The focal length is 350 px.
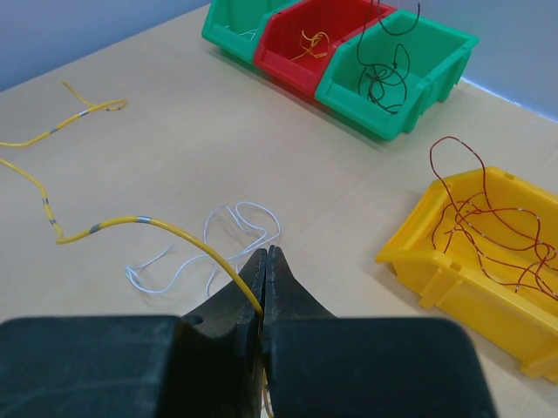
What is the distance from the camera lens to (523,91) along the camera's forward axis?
1.544 ft

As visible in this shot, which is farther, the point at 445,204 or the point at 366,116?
the point at 366,116

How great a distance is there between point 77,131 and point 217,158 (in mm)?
207

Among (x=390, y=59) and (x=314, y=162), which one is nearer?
(x=314, y=162)

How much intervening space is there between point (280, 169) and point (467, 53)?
27.5 cm

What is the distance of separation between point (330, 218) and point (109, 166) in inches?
10.95

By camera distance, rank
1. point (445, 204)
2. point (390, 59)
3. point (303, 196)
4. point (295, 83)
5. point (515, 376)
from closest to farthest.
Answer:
point (515, 376), point (445, 204), point (303, 196), point (295, 83), point (390, 59)

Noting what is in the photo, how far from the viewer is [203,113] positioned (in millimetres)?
479

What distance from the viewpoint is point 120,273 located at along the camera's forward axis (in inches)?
13.32

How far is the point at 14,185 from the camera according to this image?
0.41m

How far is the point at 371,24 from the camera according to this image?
456 mm

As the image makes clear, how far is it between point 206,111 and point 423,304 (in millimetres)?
366

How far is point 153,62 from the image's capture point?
56.1 cm

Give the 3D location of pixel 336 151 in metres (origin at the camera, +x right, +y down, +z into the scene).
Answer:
(0.070, -0.074, 0.430)

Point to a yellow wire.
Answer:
[187, 236]

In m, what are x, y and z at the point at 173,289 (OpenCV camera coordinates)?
(-0.103, 0.075, 0.328)

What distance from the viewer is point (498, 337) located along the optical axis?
276 millimetres

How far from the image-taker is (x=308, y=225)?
1.202 ft
